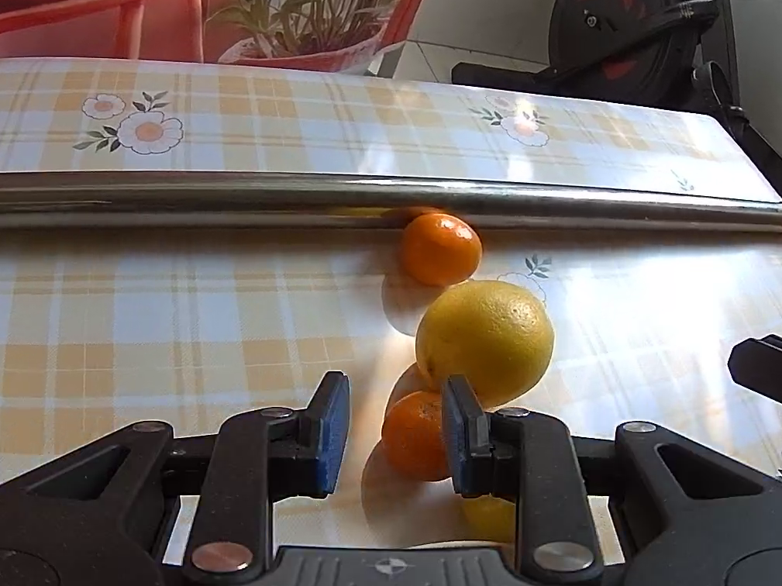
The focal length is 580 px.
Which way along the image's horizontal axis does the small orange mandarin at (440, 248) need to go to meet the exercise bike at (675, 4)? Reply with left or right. Right.
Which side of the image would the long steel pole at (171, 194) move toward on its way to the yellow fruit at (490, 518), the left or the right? Right.
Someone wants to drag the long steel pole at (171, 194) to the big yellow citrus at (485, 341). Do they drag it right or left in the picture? Right.
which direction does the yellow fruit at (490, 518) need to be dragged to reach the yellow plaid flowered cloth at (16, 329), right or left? Left.
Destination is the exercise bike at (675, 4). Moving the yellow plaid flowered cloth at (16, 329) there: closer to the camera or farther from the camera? Farther.
